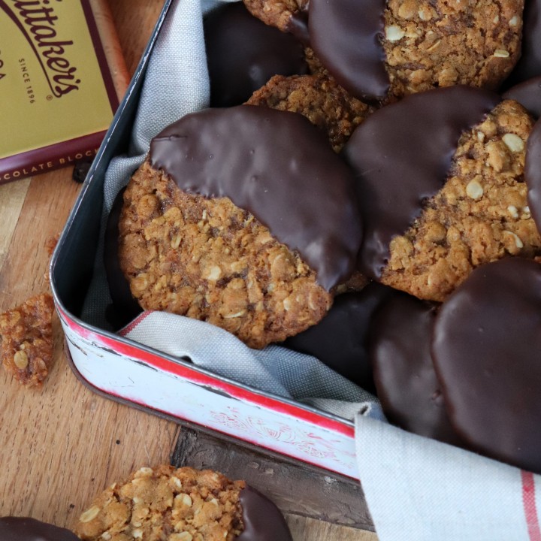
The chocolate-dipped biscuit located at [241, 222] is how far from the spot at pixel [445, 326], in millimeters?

72mm

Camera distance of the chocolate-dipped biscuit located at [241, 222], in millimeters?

356mm

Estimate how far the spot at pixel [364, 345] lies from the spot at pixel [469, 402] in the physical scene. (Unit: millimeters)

50mm

